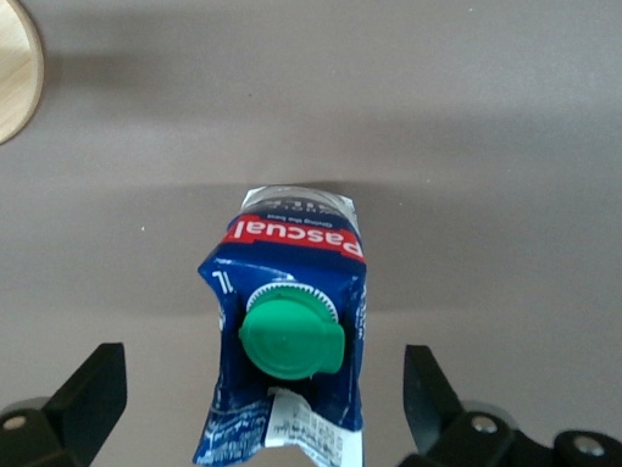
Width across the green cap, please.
Somewhere near 3.4 centimeters.

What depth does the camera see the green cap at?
15.6 centimeters or so.

